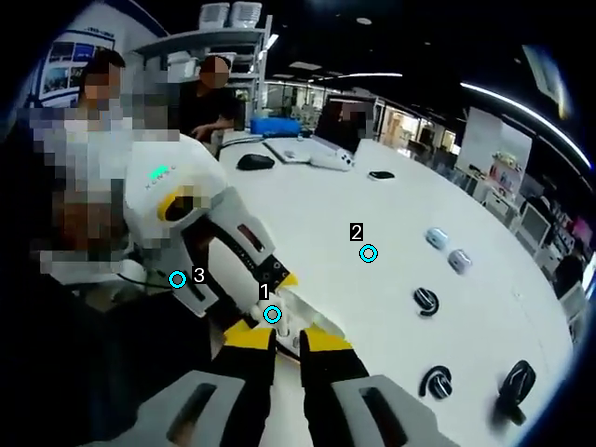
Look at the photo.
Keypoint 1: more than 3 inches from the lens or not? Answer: yes
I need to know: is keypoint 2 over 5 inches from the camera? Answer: yes
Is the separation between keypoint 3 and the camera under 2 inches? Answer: no
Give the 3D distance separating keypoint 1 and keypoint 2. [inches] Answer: 7.6 inches
